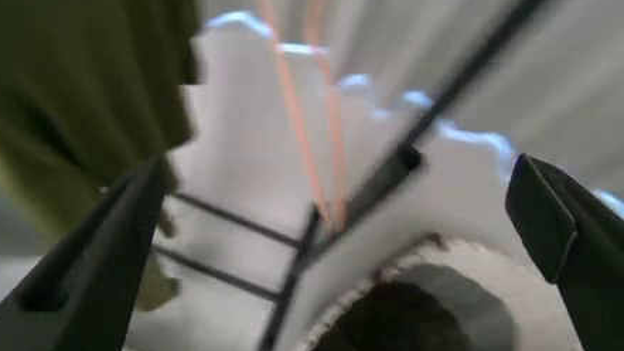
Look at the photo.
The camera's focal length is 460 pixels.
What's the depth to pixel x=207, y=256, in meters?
About 1.110 m

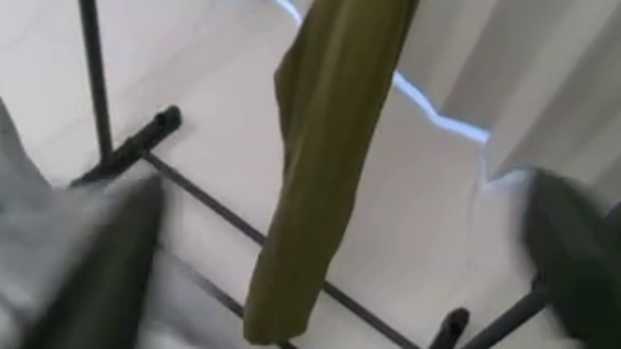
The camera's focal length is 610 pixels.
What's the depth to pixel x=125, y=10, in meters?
About 1.475 m

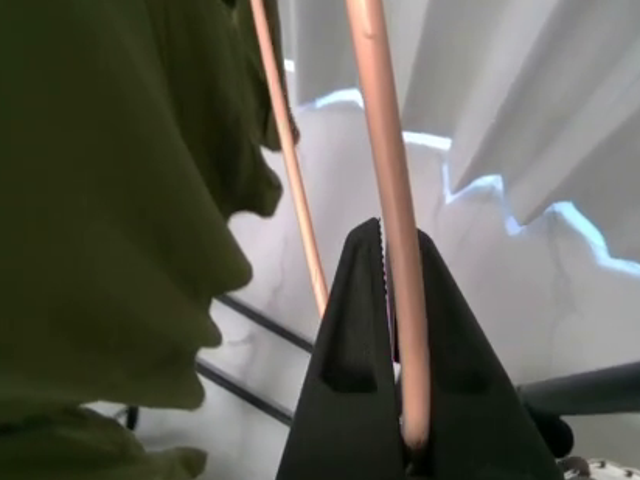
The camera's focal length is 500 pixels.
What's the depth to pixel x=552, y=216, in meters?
About 1.130 m

